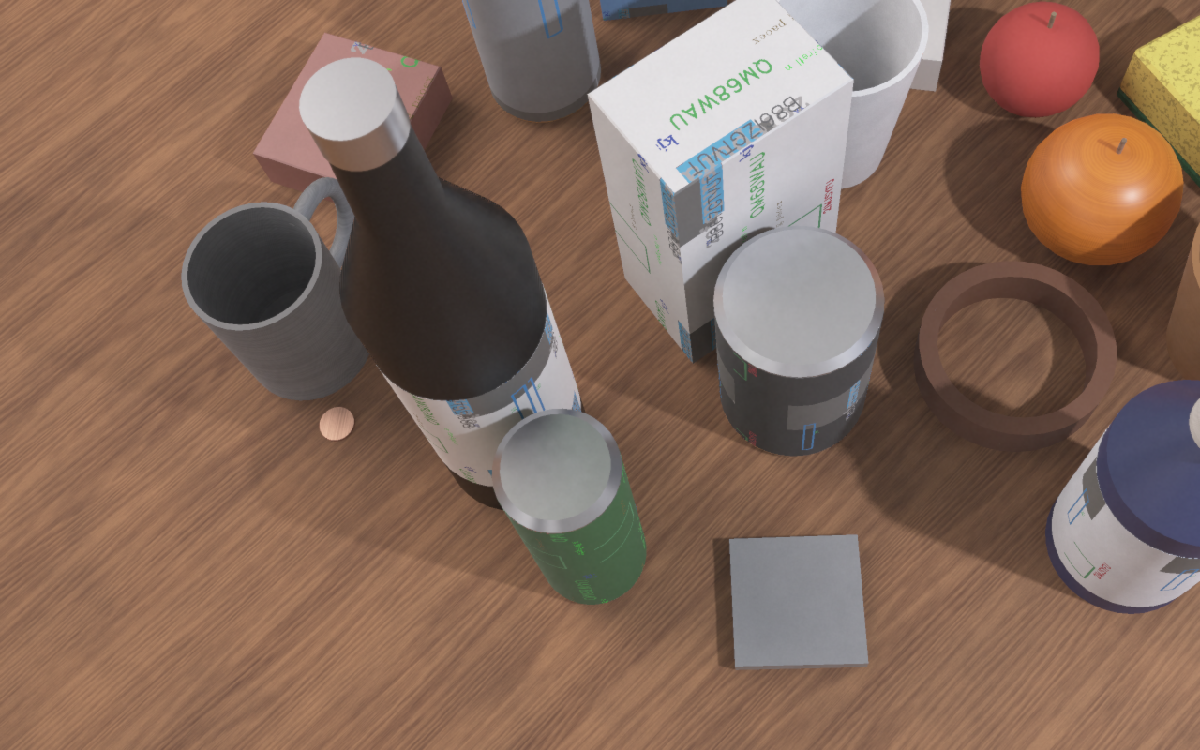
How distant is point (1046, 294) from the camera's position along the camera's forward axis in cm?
64.1

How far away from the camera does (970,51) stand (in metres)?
0.720

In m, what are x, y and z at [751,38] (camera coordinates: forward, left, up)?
(0.533, -0.064, 0.142)

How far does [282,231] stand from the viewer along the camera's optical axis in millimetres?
646

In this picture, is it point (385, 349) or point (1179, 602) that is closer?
point (385, 349)

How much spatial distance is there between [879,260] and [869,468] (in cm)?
11.7

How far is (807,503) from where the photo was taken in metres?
0.627

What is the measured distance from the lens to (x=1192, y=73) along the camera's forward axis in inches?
25.69

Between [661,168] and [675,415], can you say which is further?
[675,415]

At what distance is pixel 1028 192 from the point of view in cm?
63.3

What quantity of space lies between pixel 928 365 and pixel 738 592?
0.146m

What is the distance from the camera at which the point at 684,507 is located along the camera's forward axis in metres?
0.633

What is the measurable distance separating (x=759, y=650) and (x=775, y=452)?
0.099 meters

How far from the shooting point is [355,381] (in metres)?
0.682

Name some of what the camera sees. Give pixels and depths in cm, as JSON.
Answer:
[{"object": "tile", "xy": [798, 603], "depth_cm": 59.9}, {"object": "can", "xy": [571, 503], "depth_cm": 50.0}]

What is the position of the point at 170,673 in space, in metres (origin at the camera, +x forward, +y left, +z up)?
(0.629, 0.214, -0.149)

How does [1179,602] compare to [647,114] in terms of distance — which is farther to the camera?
[1179,602]

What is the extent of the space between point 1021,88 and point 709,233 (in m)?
0.222
